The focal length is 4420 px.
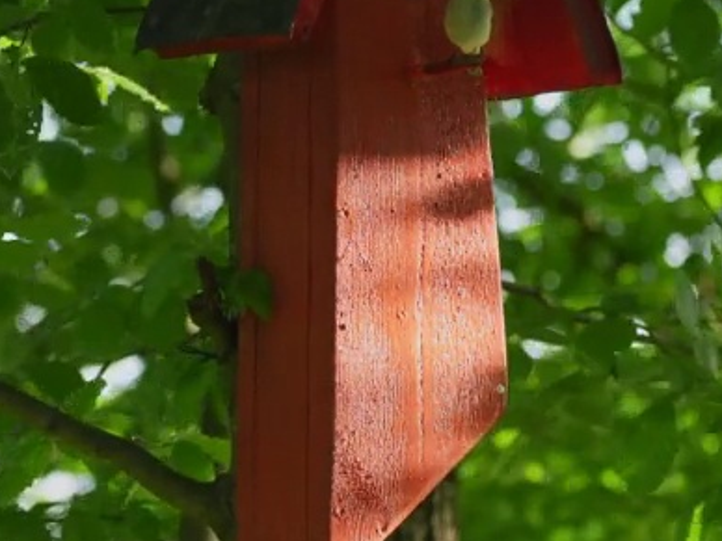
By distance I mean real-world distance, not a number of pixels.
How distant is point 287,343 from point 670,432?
109cm

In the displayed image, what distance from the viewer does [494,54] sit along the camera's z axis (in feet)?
15.3

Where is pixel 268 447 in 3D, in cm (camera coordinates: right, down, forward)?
(-9, 16, 410)

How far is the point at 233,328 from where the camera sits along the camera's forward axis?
4253 millimetres

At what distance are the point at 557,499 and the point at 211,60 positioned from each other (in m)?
6.22

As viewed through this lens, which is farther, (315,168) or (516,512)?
(516,512)

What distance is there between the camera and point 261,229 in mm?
4198

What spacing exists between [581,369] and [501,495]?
6.78 metres

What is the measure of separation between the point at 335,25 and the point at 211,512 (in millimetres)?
584

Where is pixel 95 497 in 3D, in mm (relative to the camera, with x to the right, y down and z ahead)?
(-369, 316, 6189)

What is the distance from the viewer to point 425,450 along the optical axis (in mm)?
4222

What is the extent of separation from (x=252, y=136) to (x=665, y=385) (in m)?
1.12

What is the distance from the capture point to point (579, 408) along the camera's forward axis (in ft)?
22.4

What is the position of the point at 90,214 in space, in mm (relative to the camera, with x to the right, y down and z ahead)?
(-582, -120, 9528)

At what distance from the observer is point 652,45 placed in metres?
6.46

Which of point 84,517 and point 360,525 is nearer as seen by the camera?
point 360,525

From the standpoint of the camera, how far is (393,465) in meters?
4.15

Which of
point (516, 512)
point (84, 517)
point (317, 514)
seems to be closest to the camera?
point (317, 514)

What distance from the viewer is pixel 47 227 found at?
5683mm

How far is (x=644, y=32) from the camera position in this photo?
5952 mm

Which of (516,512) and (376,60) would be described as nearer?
(376,60)

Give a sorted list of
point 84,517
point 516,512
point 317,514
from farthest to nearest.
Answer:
1. point 516,512
2. point 84,517
3. point 317,514

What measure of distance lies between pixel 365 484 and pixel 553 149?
7.99 metres
